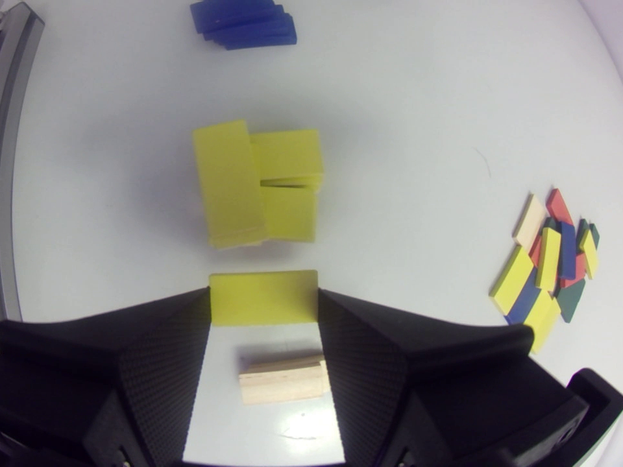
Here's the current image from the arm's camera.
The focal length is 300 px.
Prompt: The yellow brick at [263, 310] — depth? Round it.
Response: 0.14 m.

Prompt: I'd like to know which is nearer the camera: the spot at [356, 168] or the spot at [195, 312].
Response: The spot at [195, 312].

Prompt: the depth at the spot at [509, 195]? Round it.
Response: 0.17 m.

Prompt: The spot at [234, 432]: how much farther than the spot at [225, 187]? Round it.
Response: 0.04 m.

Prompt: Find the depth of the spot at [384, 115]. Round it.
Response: 0.16 m.

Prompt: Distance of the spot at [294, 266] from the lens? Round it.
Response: 0.15 m.

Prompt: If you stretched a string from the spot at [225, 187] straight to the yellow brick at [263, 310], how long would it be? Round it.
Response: 0.07 m.

